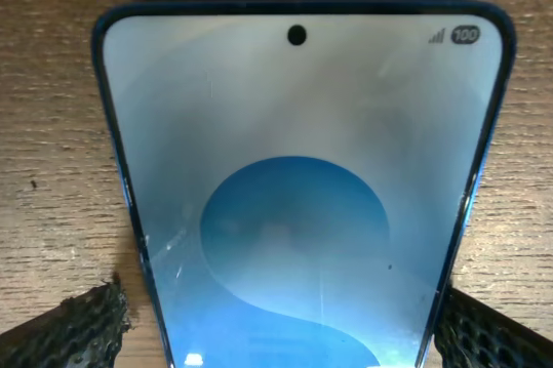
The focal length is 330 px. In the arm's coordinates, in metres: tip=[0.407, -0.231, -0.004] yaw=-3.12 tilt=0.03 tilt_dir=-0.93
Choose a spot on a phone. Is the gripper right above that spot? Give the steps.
Phone: pixel (302, 113)
Spot straight below the gripper: (280, 303)
Error right in the picture ≈ 0.004 m
Error up in the picture ≈ 0.057 m
Picture right, in the arm's axes = (cos(yaw), sin(yaw)) = (cos(-3.12), sin(-3.12)) = (-1.000, -0.022)
Picture up, in the arm's axes = (-sin(yaw), cos(yaw)) = (0.022, -1.000)
Move = error right × picture right + error up × picture up = 0.004 × (-1.000, -0.022) + 0.057 × (0.022, -1.000) = (-0.003, -0.057) m
Goal = tip + move = (0.407, -0.231) + (-0.003, -0.057) = (0.404, -0.288) m
Distance to move = √((-0.003)² + (-0.057)²) = 0.057 m
Lined up (within 0.02 m)? 0.057 ≥ 0.02, so no
